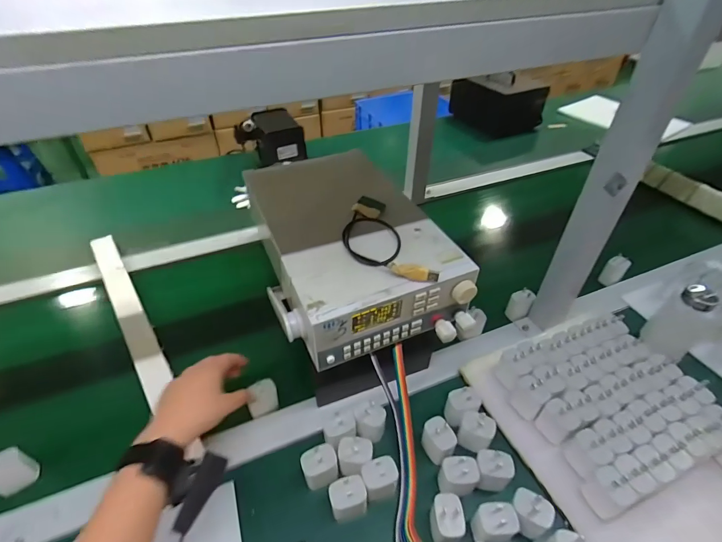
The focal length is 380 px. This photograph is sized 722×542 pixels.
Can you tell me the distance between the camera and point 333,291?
425 millimetres

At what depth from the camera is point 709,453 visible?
0.44 m

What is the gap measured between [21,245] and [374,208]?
96.3 centimetres

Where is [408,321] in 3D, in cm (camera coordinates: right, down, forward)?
(5.8, 6.2, 46.4)

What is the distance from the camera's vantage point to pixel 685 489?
447mm

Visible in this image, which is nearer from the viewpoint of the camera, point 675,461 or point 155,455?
point 155,455

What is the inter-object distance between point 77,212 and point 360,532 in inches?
42.30

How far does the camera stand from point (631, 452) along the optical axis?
0.44 meters

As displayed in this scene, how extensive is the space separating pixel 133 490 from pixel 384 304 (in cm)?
28.7

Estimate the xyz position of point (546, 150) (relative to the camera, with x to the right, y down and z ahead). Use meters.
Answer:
(0.528, -0.342, 1.082)

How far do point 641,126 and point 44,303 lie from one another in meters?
1.05

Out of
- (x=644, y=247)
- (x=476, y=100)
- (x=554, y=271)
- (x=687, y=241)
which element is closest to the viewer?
(x=554, y=271)

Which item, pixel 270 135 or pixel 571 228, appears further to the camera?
pixel 270 135

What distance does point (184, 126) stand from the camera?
207.1 centimetres

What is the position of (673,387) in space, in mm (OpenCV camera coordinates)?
(407, 151, 495)

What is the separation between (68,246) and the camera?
102.1 centimetres

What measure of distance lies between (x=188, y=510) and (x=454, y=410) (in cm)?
32.1

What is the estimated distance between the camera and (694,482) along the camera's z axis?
1.466 feet

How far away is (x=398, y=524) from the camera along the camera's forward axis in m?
0.44

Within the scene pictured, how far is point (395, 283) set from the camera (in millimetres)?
436

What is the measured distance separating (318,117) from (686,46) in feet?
6.85

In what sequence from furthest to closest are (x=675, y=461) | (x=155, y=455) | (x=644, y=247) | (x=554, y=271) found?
(x=644, y=247) > (x=554, y=271) > (x=675, y=461) > (x=155, y=455)

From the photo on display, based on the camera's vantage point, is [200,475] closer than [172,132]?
Yes
